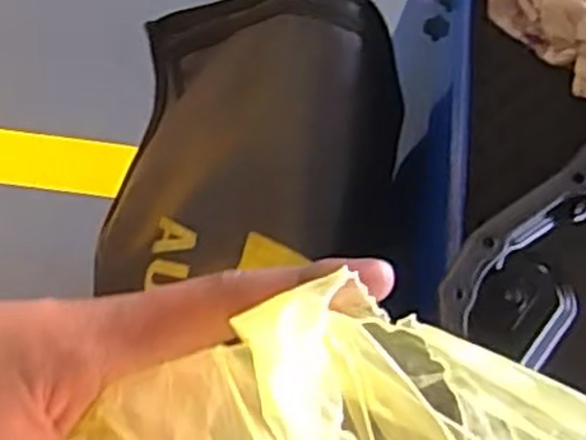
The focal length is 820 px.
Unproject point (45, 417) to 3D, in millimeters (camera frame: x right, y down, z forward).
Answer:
(-73, 58, 236)

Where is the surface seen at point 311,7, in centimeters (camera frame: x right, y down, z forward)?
(1.1, -13.5, 52.5)

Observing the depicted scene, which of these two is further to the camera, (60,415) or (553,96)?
(553,96)

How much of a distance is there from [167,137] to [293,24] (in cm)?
13.7

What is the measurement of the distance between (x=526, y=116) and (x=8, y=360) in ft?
1.168

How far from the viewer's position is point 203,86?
23.11 inches

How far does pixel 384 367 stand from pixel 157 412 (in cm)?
7.0

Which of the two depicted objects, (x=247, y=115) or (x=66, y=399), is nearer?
(x=66, y=399)

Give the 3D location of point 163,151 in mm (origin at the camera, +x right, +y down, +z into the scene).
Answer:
(-97, -52, 611)

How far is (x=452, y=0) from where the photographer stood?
0.553 metres

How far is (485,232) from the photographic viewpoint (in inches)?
17.07

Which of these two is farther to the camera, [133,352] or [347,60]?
[347,60]

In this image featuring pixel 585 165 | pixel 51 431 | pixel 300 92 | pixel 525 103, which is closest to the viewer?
pixel 51 431

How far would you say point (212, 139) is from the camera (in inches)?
23.36

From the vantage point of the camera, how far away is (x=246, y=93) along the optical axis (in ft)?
1.870

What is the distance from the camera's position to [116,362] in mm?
241

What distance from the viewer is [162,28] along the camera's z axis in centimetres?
64.1

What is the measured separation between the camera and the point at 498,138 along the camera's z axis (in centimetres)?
48.8

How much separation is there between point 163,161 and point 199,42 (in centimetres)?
9.6

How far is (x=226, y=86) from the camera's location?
1.893 feet

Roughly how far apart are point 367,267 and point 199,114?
0.373 meters

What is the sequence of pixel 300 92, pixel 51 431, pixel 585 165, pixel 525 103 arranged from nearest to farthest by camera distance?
1. pixel 51 431
2. pixel 585 165
3. pixel 525 103
4. pixel 300 92

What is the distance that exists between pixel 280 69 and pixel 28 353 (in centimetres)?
35.4
